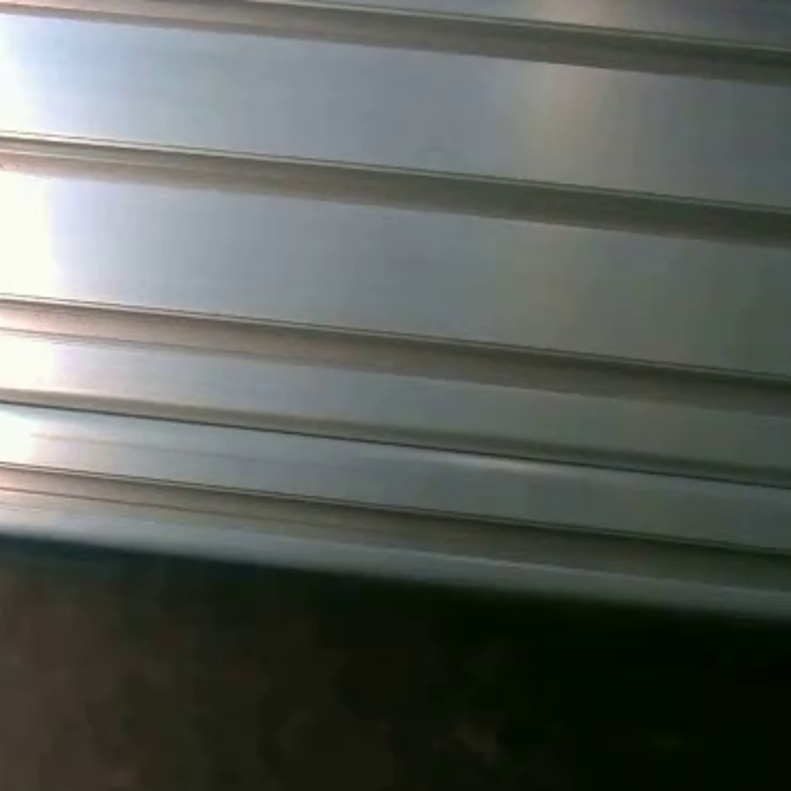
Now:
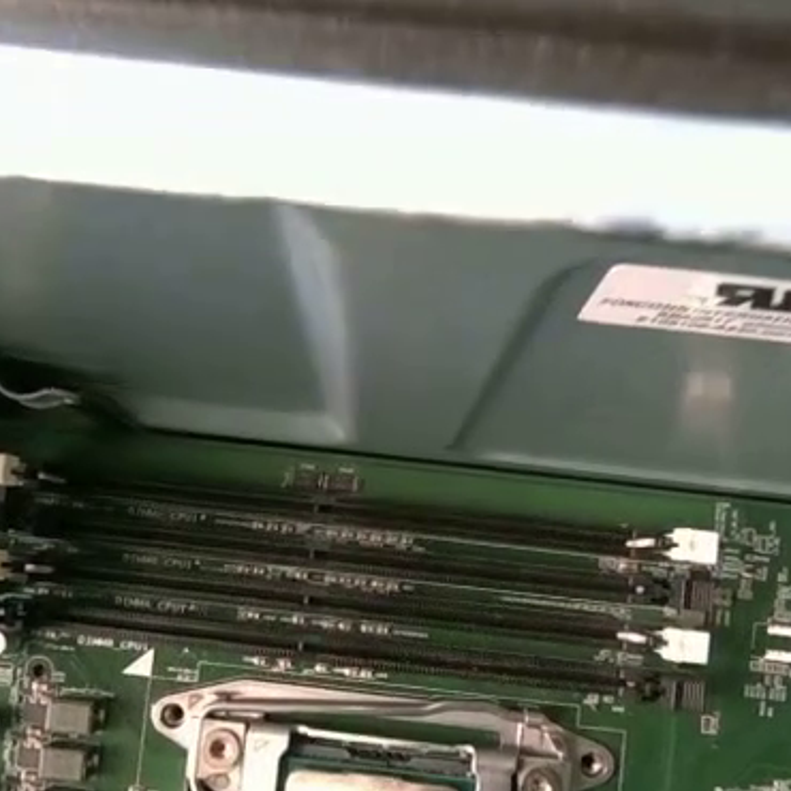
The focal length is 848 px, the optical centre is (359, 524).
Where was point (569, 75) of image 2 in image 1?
moved
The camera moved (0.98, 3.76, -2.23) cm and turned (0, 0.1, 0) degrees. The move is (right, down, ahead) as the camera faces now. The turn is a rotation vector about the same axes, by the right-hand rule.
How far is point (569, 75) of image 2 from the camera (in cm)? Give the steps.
Same point in image 1: it moved, so can't triangulate
Depth ≈ 4.4 cm
